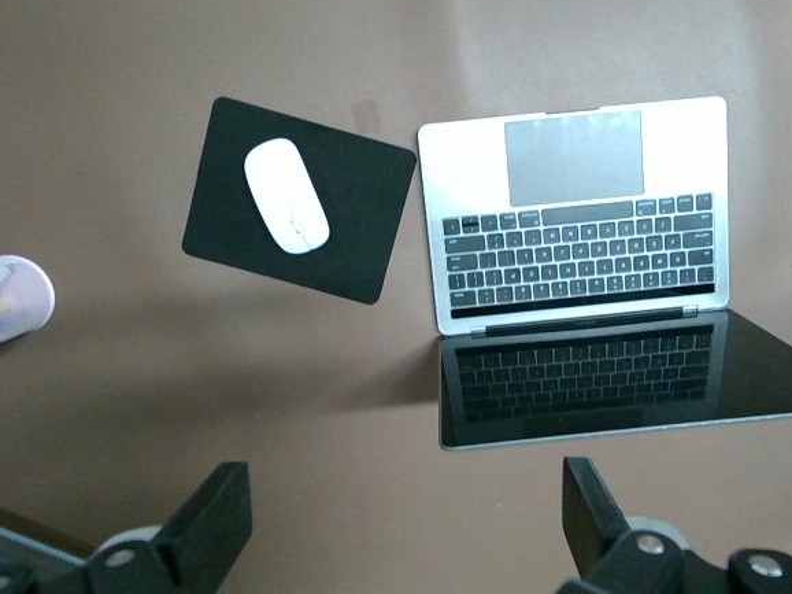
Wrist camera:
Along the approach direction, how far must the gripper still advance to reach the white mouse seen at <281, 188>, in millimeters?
Looks like 353 mm.
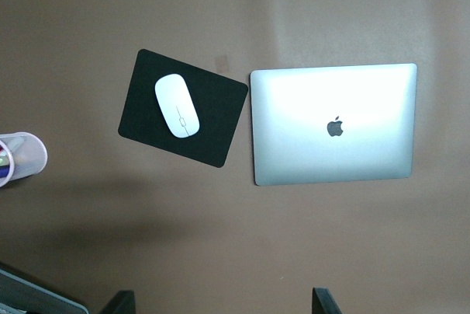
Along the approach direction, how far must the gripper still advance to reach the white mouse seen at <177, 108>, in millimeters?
Looks like 380 mm.
